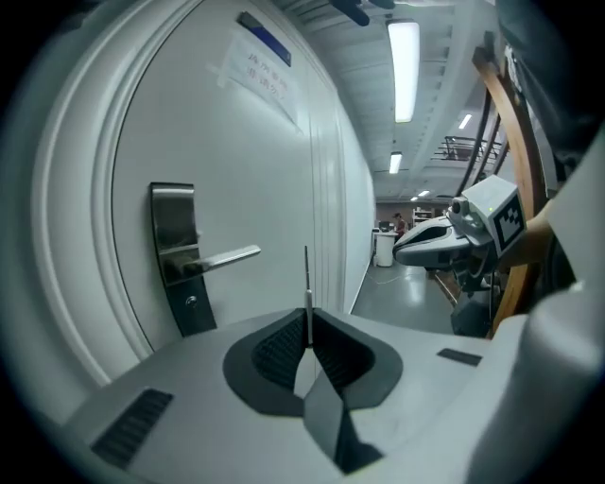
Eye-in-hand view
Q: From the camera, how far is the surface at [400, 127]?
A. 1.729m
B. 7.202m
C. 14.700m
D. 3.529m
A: A
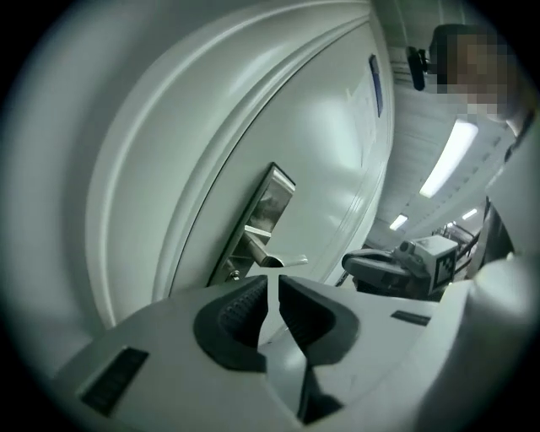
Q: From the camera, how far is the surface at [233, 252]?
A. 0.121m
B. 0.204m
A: B
